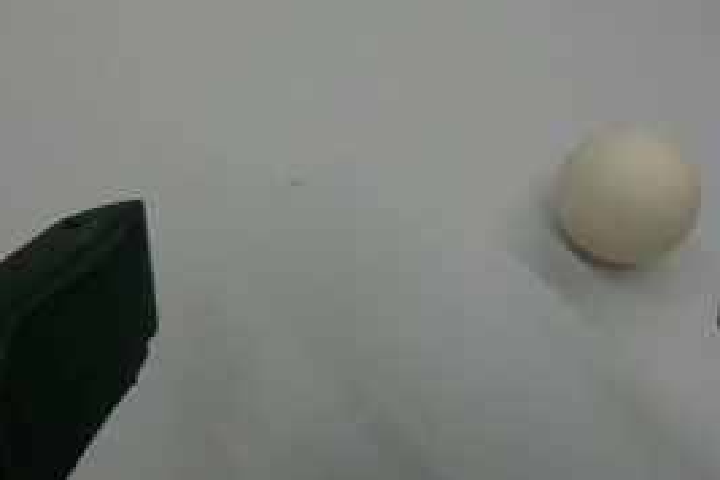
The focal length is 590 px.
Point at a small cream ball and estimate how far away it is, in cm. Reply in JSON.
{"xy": [629, 192], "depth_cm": 15.9}
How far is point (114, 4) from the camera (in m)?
0.221
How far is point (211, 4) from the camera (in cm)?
23.1
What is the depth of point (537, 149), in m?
0.207
